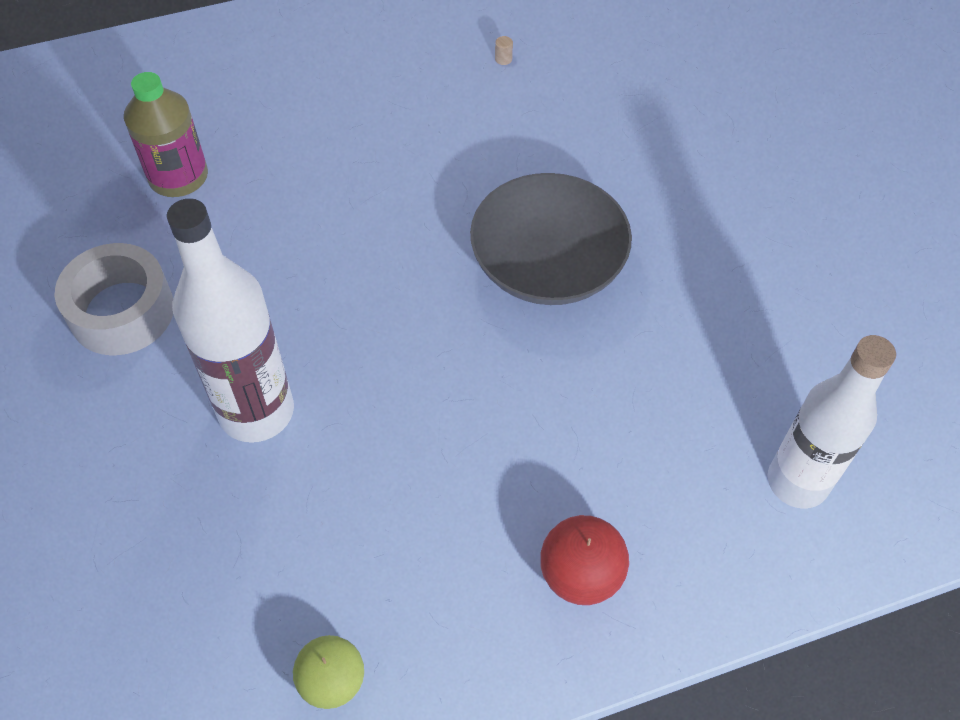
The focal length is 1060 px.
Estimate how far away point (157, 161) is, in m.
1.153
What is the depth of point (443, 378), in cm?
107.9
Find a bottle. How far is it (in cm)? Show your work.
Pixel: (228, 331)
Opposite edges: (183, 336), (264, 303)
Span in the image = √((264 - 183)² + (336 - 303)²) = 87 px
Physical span ≈ 7.3 cm
Depth = focal length × physical span / span in the image = 1060 × 7.3 / 87 = 88.9 cm
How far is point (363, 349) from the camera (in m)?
1.097
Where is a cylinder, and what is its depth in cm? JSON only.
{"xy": [503, 50], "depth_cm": 129.7}
